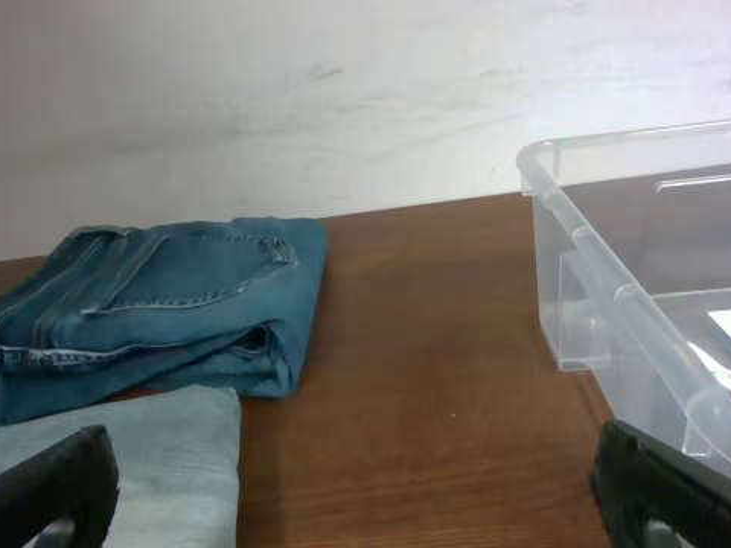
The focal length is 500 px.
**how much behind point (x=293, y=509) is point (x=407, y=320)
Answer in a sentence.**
Depth-wise, point (x=407, y=320) exceeds point (x=293, y=509) by 14.3 cm.

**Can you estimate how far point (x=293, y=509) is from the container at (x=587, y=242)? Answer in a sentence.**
A straight line from the container at (x=587, y=242) to point (x=293, y=509) would be 21.0 cm long.

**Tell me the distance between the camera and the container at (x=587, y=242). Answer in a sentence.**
The z-distance from the camera to the container at (x=587, y=242) is 23.1 cm.

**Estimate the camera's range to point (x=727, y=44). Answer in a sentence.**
In camera coordinates, point (x=727, y=44) has a depth of 54.2 cm.

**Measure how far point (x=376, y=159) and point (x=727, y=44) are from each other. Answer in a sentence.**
Point (x=376, y=159) and point (x=727, y=44) are 40.4 cm apart.

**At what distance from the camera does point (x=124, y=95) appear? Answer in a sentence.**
The distance from the camera to point (x=124, y=95) comes out to 55.2 cm.

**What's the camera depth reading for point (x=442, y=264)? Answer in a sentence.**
In camera coordinates, point (x=442, y=264) has a depth of 49.2 cm.

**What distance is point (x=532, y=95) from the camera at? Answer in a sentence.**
From the viewpoint of this photo, point (x=532, y=95) is 56.6 cm away.

